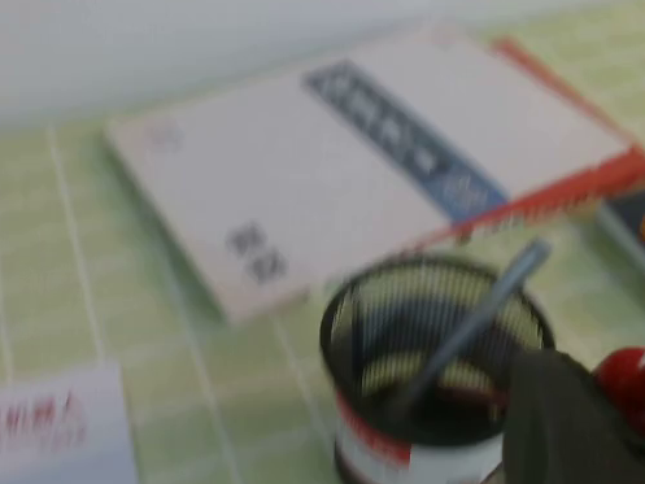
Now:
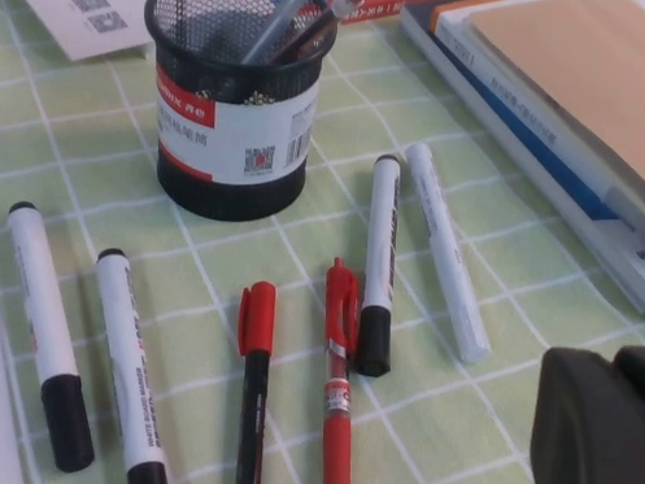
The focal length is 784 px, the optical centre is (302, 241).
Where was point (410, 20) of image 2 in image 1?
[612, 218]
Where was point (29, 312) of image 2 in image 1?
out of view
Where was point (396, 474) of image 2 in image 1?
out of view
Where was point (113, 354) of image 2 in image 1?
out of view
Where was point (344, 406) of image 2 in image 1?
out of view
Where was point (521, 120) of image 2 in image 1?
out of view
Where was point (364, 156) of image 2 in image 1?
hidden
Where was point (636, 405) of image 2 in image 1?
on the gripper
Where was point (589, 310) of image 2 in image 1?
out of view
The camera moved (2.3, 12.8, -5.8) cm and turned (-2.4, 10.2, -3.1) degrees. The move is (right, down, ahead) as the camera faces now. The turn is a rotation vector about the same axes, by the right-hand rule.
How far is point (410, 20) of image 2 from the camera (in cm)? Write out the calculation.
In image 1: (612, 218)
Lens distortion: small
Without the rotation = (612, 218) rotated by (2.4, -10.2, 3.1) degrees = (462, 199)
Parallax in y = 199 - 20 = 179 px
Pixels from centre = 199 - 241 = -42 px
Depth = (focal length * move down - pixels from centre * move ahead) / parallax = (784 * 12.8 - (-42) * (-5.8)) / 179 = (10035.2 - 243.6) / 179 = 9791.6 / 179 = 54.7 cm
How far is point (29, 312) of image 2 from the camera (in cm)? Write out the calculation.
In image 1: out of view, so can't triangulate
Depth ~ 34.6 cm
